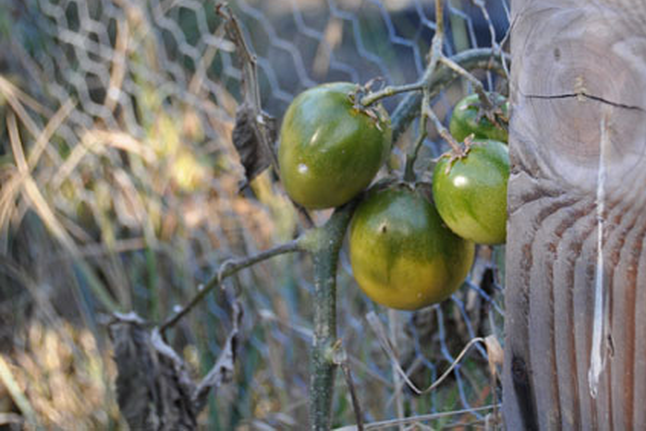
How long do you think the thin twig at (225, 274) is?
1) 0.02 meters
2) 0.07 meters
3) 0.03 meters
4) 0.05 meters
2)
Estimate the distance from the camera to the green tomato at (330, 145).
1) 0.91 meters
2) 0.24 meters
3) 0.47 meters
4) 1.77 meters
3)
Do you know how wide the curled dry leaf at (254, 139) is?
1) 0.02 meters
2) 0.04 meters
1)
